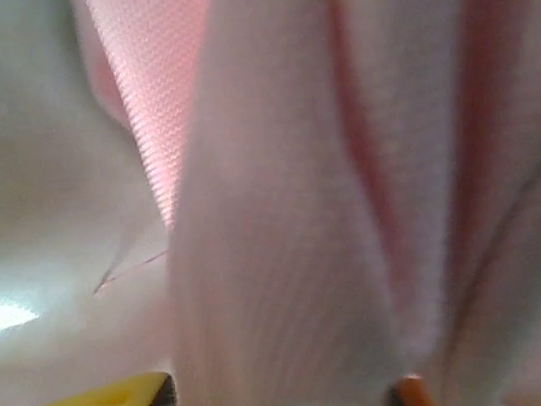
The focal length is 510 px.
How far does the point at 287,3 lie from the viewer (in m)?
0.061

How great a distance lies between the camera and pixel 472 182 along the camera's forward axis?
64 mm

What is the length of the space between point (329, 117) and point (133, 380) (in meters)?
0.056

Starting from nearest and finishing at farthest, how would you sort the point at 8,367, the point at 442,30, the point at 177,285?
the point at 442,30
the point at 177,285
the point at 8,367

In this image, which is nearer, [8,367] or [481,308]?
[481,308]

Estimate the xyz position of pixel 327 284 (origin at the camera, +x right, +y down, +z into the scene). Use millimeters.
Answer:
(7, 11, 65)

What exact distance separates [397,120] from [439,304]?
0.025m

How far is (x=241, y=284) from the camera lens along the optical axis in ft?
0.231

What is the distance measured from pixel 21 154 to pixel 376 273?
7.4cm

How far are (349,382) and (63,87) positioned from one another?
75 mm

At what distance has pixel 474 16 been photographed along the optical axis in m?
0.059

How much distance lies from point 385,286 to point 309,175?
0.017 metres

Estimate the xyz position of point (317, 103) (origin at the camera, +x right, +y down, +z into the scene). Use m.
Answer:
(0.006, -0.012, 0.062)

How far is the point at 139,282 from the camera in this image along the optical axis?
0.410ft

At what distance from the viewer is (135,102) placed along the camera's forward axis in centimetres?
8.9

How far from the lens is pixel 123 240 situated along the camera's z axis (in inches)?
4.65

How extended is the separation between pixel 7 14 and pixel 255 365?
0.073 meters

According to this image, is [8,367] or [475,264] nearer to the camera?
[475,264]

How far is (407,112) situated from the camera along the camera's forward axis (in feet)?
0.197

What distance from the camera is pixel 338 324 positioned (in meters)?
0.066

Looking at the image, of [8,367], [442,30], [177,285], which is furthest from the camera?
[8,367]

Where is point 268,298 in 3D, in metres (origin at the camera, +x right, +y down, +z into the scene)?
(0.000, 0.013, 0.069)
